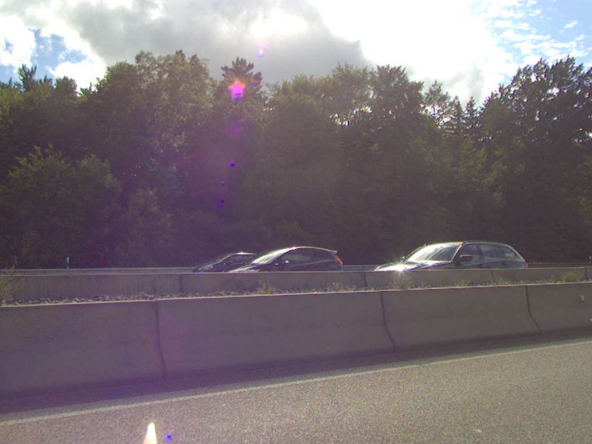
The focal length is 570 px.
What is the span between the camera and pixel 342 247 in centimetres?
5326

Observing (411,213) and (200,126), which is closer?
(200,126)

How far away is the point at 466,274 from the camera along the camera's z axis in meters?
11.7

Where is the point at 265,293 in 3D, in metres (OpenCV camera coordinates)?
(-0.40, 0.86, 7.11)

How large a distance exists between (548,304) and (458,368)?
4.61 metres

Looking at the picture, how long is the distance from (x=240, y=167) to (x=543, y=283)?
39284mm

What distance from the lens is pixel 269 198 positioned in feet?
173

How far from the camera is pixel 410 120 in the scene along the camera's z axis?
60.3 metres

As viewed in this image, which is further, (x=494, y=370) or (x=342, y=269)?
(x=342, y=269)

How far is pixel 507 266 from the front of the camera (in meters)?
12.5

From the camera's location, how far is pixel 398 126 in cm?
6049

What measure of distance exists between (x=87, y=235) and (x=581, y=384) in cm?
3178

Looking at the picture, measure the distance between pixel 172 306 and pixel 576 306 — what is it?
27.4 ft

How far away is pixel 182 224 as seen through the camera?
40022mm

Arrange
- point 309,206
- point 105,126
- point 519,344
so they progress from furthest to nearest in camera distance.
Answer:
1. point 309,206
2. point 105,126
3. point 519,344

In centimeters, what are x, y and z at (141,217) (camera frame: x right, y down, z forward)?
(-990, -33, 3557)

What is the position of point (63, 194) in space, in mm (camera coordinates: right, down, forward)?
(-14115, -1616, 33086)

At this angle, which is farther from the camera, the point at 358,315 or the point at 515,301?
the point at 515,301

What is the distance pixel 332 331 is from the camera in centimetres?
768

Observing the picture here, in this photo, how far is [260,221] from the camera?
43.6 m

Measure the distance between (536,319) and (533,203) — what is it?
67.5 m

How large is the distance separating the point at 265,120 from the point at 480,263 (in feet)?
132

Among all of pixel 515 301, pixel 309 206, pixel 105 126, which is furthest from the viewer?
pixel 309 206
